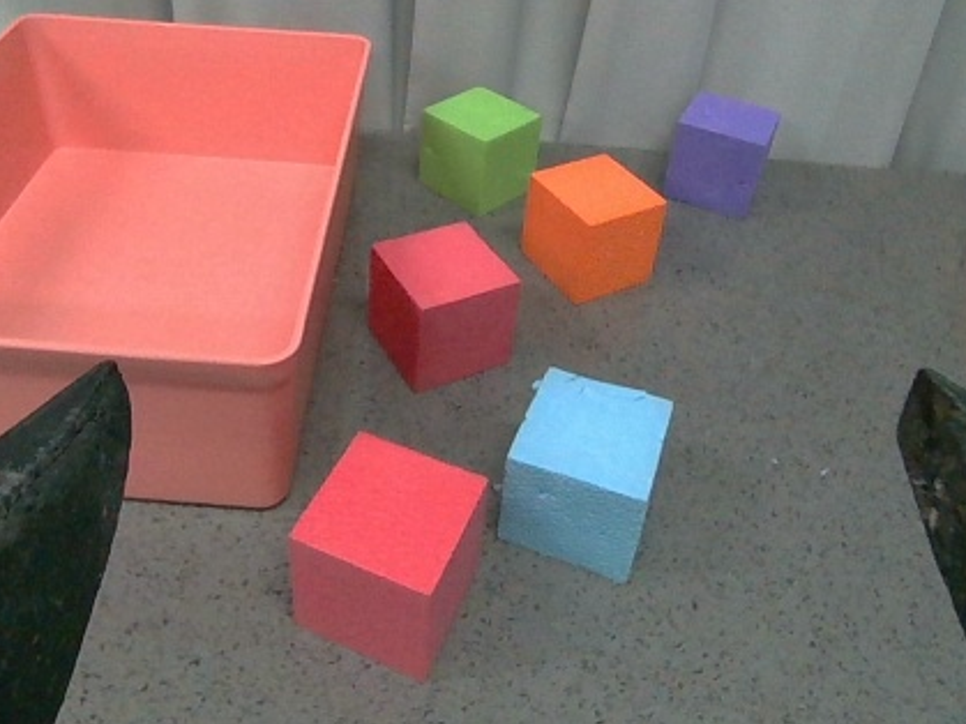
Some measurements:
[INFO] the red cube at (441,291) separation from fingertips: 37.0 centimetres
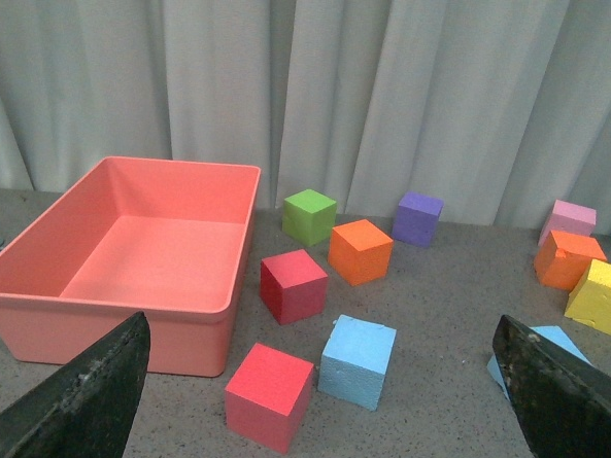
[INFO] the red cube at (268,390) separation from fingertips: 26.2 centimetres
